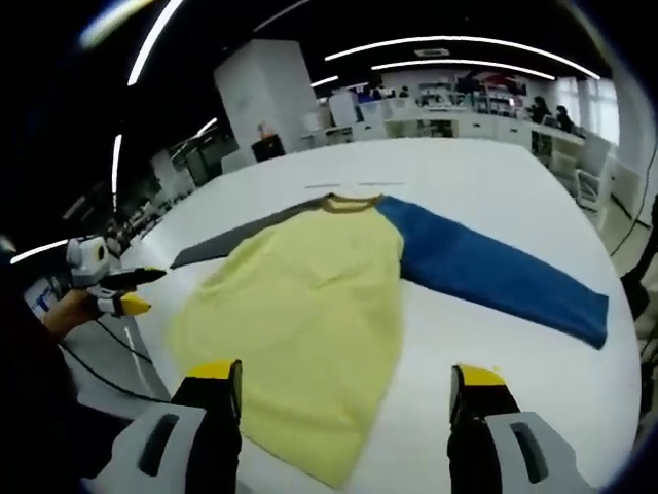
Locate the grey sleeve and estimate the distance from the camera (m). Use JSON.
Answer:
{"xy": [225, 243], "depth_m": 0.455}

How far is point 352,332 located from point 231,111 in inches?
141.09

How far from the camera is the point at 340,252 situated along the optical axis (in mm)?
306

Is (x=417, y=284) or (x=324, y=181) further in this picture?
(x=324, y=181)

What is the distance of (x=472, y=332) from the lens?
171 mm

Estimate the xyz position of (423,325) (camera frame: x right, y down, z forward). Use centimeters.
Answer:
(7.9, 5.9, 19.5)

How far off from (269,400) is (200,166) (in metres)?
6.03

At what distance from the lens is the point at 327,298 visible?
248mm

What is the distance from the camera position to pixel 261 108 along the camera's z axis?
7.280 feet

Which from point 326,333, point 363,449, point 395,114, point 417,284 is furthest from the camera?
point 395,114

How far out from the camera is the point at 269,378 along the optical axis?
0.19 m

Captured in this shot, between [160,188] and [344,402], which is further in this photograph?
[160,188]

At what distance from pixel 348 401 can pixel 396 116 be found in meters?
2.54

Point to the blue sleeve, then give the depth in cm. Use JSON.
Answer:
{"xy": [504, 268], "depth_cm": 21.0}

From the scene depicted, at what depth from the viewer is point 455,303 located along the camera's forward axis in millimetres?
202

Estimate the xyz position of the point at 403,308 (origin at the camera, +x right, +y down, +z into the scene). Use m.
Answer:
(0.065, 0.045, 0.216)

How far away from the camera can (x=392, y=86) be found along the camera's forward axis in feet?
14.43

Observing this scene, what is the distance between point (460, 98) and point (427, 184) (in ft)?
19.08

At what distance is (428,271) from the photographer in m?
0.24
